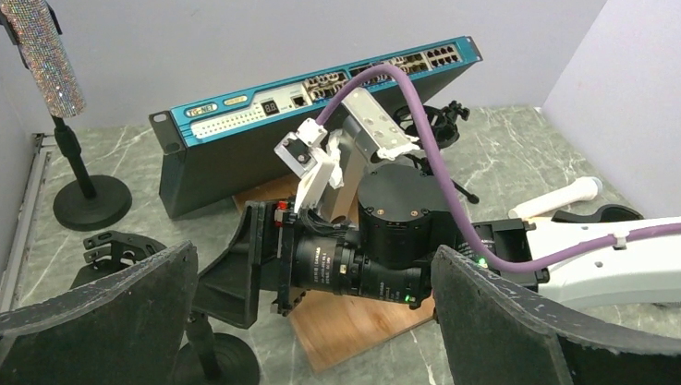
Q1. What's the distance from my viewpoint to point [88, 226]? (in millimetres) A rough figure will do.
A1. Looks like 590 millimetres.

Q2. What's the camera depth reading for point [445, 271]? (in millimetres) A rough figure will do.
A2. Somewhere near 131 millimetres.

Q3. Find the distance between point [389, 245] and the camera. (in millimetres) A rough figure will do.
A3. Maybe 275 millimetres.

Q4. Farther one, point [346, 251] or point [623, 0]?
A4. Point [623, 0], I'd say.

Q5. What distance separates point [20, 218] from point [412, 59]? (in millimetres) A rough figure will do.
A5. 637 millimetres

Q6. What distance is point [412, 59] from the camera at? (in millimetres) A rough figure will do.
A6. Depth: 540 millimetres.

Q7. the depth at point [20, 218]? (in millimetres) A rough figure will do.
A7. Maybe 603 millimetres.

